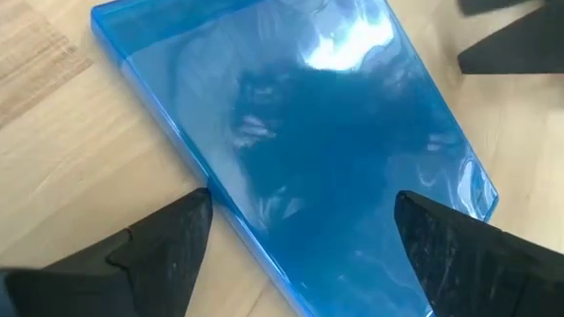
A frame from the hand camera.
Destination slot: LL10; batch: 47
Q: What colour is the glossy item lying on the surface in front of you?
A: The glossy item is blue.
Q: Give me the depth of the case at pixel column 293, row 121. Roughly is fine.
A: 12 centimeters.
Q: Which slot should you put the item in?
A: The item should go in slot LL10.
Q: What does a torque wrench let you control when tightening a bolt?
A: How much torque is applied
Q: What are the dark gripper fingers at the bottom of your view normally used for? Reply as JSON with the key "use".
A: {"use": "gripping and holding objects"}
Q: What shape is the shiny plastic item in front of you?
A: Rectangular, with slightly rounded corners
